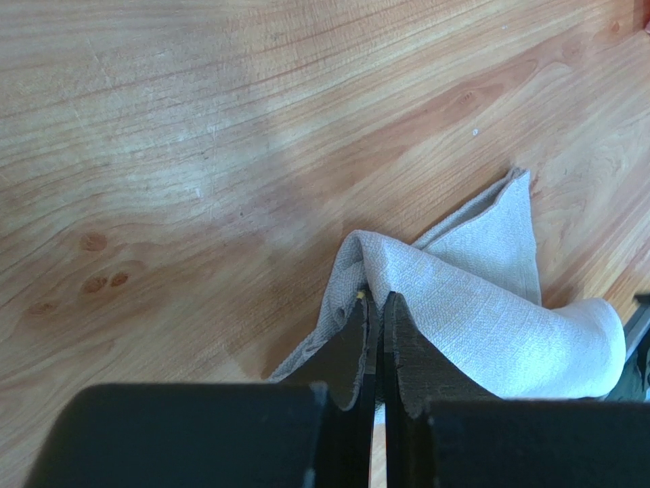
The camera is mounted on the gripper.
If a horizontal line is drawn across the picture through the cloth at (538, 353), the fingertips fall above it.
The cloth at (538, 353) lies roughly 0.08 m from the fingertips.
